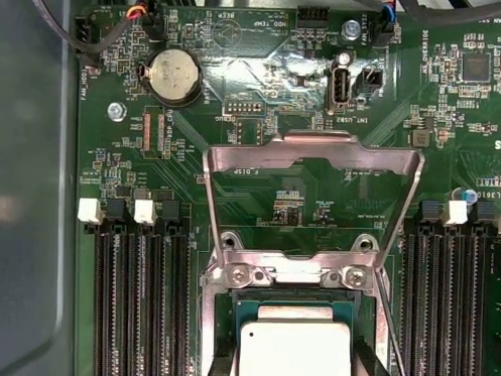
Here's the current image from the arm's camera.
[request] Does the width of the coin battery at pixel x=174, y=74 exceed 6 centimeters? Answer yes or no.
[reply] no
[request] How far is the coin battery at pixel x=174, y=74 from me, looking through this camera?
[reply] around 15.6 centimeters
